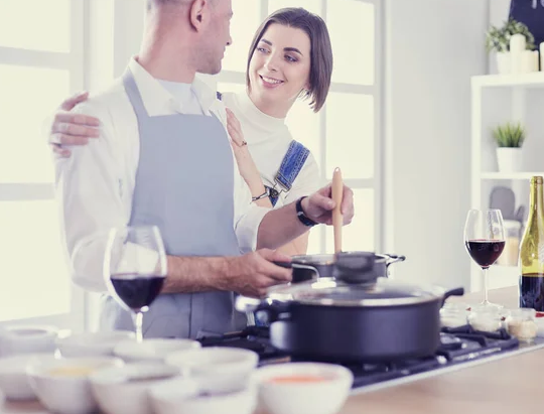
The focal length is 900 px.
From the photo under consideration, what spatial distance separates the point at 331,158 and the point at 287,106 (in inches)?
60.6

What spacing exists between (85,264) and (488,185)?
11.7 feet

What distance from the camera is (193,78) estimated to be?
2.29 meters

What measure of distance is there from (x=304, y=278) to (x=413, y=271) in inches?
134

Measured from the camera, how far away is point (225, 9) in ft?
7.38

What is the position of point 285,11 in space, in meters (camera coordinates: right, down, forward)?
(0.05, -0.68, 3.12)

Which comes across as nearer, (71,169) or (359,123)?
(71,169)

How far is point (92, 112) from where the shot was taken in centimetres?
205

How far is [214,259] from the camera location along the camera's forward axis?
194cm

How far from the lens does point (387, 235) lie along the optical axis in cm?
483

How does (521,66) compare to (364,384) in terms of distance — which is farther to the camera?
(521,66)

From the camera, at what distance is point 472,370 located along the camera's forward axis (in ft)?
4.84

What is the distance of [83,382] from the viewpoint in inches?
45.4

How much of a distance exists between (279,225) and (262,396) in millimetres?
1240

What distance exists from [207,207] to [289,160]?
0.92 m

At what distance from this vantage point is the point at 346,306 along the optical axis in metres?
1.30

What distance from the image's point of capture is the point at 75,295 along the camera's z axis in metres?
3.45

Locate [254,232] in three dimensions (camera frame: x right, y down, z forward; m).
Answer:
(-0.05, 0.06, 2.31)

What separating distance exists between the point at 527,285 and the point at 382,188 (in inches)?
106

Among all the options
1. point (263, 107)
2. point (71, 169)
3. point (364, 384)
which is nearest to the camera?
point (364, 384)

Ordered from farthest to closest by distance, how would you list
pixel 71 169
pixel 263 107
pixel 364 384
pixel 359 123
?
pixel 359 123, pixel 263 107, pixel 71 169, pixel 364 384

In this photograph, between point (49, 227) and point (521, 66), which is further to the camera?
point (521, 66)

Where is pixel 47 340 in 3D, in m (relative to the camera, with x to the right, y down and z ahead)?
(-0.34, 0.20, 1.38)
